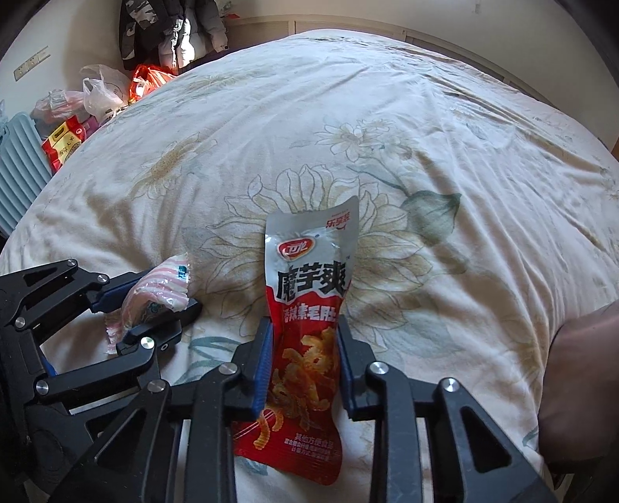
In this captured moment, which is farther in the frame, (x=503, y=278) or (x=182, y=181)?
(x=182, y=181)

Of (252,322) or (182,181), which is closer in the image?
(252,322)

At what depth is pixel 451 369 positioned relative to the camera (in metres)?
0.103

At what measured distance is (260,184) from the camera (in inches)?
6.48

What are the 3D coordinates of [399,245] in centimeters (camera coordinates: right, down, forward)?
(5.6, -0.4, 14.3)

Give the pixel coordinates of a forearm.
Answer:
[584,382]

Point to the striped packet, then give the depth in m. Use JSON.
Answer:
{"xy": [153, 296], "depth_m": 0.099}

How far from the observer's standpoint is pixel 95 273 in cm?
10.0

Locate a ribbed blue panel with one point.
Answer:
[15, 178]

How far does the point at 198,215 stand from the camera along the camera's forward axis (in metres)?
0.149

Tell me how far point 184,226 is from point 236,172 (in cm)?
5.9

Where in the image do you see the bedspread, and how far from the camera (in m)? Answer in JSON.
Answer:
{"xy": [388, 135], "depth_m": 0.207}

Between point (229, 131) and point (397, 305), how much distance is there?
21.0cm

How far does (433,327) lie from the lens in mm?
116

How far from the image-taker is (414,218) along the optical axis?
0.504 feet

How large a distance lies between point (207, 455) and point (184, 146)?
23.9 cm

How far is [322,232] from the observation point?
0.134 m

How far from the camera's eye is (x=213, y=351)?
106 millimetres

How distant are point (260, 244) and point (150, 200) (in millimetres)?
104

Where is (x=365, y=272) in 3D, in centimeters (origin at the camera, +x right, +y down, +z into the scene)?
(3.1, 1.1, 13.2)

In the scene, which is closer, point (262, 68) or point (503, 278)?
point (503, 278)
